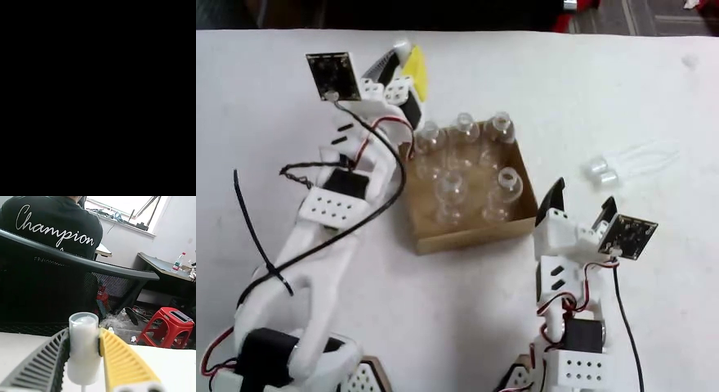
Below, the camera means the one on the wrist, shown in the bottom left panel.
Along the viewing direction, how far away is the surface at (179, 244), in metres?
~2.356m
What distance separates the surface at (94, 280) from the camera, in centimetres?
~54.9cm
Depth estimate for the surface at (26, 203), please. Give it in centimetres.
~68.1cm
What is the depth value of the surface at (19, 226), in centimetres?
~69.7cm
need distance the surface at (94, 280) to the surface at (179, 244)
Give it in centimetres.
~216.0cm
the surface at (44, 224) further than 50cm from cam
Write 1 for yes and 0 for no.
1
